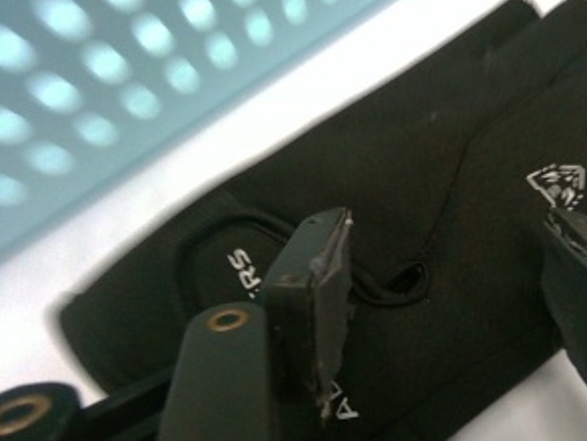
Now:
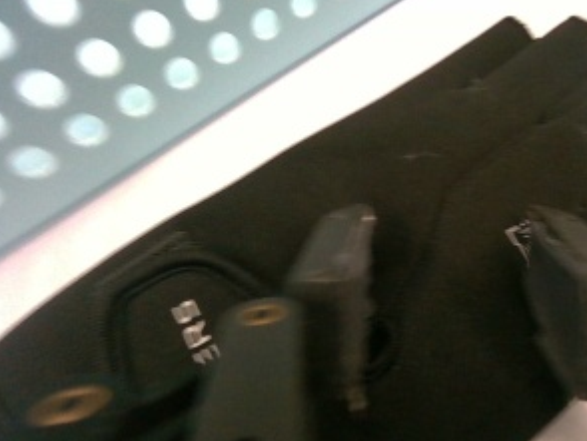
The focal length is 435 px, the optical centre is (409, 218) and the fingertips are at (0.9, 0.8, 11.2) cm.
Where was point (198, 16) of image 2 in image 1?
[197, 27]
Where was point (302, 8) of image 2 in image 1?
[294, 10]
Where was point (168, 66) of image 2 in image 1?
[169, 71]
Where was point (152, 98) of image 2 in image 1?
[156, 100]
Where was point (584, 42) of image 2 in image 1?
[586, 17]
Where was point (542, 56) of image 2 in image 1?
[548, 29]
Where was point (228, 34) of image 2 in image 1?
[225, 38]
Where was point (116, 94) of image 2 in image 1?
[123, 96]
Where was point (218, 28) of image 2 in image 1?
[215, 34]
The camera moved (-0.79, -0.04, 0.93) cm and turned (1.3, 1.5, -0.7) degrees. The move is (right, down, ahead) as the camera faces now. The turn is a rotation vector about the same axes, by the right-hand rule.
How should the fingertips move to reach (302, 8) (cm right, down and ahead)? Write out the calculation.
Same point in image 1: (294, 10)
Lens distortion: small
With the camera's turn undone = (294, 10) rotated by (-1.3, -1.5, 0.7) degrees = (286, 19)
Shift in x = 286 − 302 = -16 px
Pixels from centre = 286 − 409 = -123 px
Depth = (focal length × move right − pixels from centre × move ahead) / shift = (435 × (-0.79) − (-123) × 0.93) / (-16) = (-343.65 − (-114.39)) / (-16) = -229.26 / (-16) = 14.3 cm
Right of the camera = (x − centre x) × depth / focal length = (302 − 409) × 14.3 / 435 = -3.5 cm
Down from the camera = (y − centre y) × depth / focal length = (8 − 218) × 14.3 / 435 = -6.9 cm
From the fingertips = (right, down, depth) − fingertips = (-3.5, -6.9, 14.3) − (0.9, 0.8, 11.2) = (-4.4, -7.7, 3.1) cm
Would the fingertips close on that exact spot? no
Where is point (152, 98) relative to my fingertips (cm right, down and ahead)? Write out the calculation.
Same point in image 1: (156, 100)
Lens distortion: small
With the camera's turn undone = (156, 100) rotated by (-1.3, -1.5, 0.7) degrees = (144, 106)
Shift in x = 144 − 152 = -8 px, too small to triangulate
Estimated depth ≈ 12.6 cm
Right of the camera = (x − centre x) × depth / focal length = (152 − 409) × 12.6 / 435 = -7.4 cm
Down from the camera = (y − centre y) × depth / focal length = (98 − 218) × 12.6 / 435 = -3.5 cm
From the fingertips = (right, down, depth) − fingertips = (-7.4, -3.5, 12.6) − (0.9, 0.8, 11.2) = (-8.3, -4.3, 1.4) cm
Would the fingertips close on that exact spot? no
